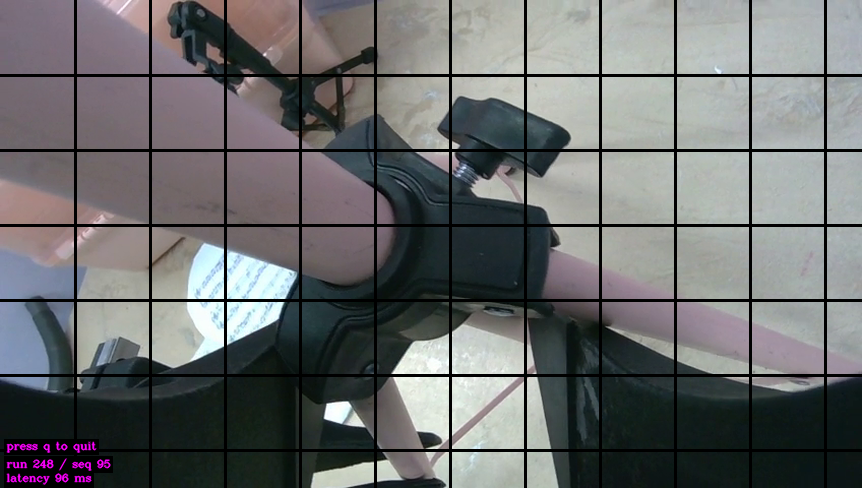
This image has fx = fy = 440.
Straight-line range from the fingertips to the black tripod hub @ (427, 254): 6 cm.
